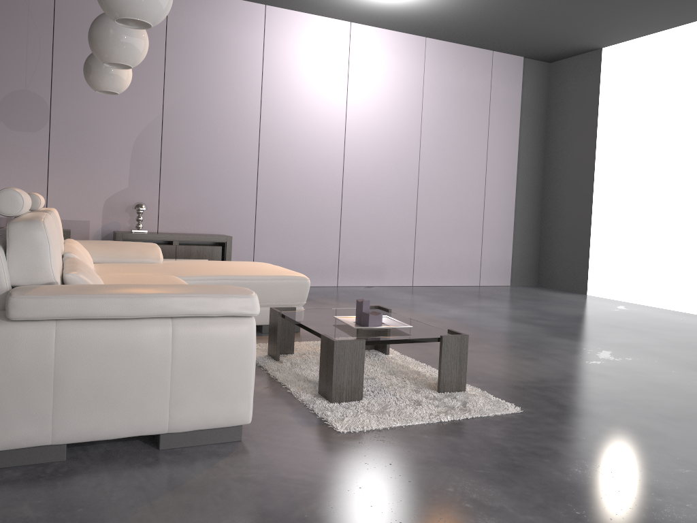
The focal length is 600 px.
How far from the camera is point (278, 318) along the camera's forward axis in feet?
10.7

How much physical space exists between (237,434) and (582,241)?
20.7 feet

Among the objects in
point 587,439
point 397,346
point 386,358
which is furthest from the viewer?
point 397,346

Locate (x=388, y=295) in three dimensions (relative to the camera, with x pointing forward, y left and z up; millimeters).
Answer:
(6380, -429, -672)

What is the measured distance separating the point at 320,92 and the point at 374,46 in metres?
0.89

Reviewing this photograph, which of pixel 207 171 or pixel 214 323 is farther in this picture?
pixel 207 171

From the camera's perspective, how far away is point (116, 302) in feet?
6.28

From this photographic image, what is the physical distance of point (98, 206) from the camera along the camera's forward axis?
5.79m

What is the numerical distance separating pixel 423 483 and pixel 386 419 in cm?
53

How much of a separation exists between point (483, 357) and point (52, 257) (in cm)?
251

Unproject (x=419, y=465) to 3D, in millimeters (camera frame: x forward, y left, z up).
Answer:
(2009, -237, -779)

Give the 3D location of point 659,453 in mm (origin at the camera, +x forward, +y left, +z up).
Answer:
(2233, -1151, -820)

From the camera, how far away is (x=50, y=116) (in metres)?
5.58

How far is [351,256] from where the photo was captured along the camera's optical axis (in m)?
6.95

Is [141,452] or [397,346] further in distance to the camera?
[397,346]

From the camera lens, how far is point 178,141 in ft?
19.9

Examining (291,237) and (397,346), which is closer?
(397,346)

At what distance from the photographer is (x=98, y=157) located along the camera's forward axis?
18.9 ft

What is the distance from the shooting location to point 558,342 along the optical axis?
4.27 meters

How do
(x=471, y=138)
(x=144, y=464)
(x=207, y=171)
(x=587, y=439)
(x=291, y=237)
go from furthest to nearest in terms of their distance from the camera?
(x=471, y=138) > (x=291, y=237) > (x=207, y=171) > (x=587, y=439) > (x=144, y=464)

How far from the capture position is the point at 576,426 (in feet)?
8.14

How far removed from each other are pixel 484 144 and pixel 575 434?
18.6 feet

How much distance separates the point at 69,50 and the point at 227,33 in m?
1.52
